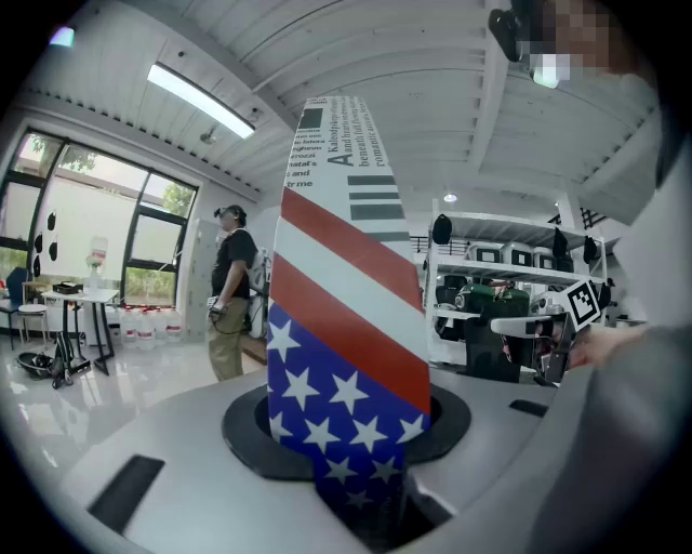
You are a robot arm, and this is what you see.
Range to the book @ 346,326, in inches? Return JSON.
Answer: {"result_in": 3.0}
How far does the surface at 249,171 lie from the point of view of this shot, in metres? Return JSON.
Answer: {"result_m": 2.341}
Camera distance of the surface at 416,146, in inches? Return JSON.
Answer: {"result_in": 62.9}
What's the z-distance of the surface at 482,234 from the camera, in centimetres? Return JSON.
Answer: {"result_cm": 145.2}
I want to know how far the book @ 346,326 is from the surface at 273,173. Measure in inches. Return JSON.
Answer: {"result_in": 129.4}
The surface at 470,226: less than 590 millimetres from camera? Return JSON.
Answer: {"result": false}
